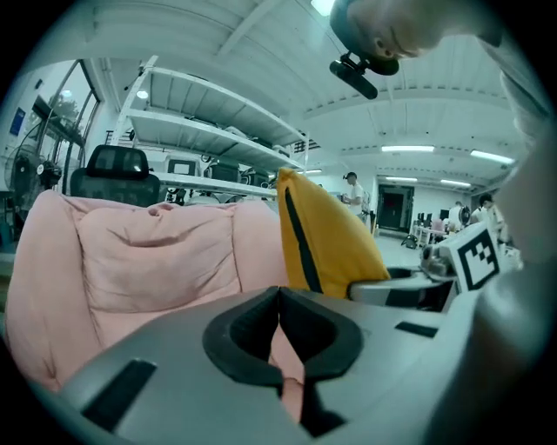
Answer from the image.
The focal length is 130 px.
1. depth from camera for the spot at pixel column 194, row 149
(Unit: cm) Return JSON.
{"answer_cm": 124.7}
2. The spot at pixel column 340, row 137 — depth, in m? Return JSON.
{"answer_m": 3.057}
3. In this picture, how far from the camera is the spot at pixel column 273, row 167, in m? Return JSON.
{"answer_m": 1.878}
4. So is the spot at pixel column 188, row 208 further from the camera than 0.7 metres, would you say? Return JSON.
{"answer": false}
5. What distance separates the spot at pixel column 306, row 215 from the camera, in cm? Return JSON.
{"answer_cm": 16.7}
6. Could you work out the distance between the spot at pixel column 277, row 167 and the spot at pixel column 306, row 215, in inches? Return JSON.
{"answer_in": 73.9}
